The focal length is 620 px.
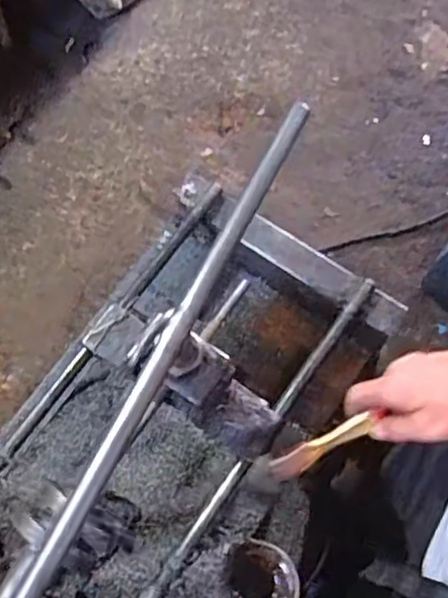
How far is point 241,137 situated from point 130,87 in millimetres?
329

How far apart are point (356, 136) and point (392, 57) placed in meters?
0.274

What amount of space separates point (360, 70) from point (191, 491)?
46.61 inches

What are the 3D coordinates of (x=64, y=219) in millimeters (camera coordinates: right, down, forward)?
(-392, -194, 1492)

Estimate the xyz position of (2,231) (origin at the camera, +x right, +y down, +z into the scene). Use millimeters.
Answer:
(-542, -166, 1478)

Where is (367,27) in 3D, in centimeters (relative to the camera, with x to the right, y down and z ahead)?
(38.1, -73.0, 172.6)

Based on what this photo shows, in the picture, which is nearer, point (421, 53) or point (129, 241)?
point (129, 241)

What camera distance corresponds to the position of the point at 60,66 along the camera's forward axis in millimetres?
1624

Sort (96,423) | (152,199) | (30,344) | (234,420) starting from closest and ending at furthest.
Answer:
(234,420) → (96,423) → (30,344) → (152,199)

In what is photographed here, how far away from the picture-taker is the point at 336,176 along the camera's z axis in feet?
5.001

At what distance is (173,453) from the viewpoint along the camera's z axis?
1.096m

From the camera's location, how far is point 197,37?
168.9cm

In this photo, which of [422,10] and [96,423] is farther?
[422,10]

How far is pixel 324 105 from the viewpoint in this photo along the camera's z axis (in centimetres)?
164.3

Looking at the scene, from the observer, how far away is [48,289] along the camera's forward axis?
141.6 centimetres

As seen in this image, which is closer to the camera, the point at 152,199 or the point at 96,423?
the point at 96,423

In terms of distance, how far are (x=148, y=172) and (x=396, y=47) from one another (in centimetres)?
74.5

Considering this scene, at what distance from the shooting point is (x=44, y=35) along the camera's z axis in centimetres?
157.9

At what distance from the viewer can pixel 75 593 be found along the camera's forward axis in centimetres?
71.2

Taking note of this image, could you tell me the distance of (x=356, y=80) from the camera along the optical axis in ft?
5.490

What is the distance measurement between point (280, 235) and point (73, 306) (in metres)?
0.794

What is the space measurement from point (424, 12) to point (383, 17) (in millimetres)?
104

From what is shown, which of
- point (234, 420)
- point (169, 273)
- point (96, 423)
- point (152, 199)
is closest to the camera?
point (234, 420)
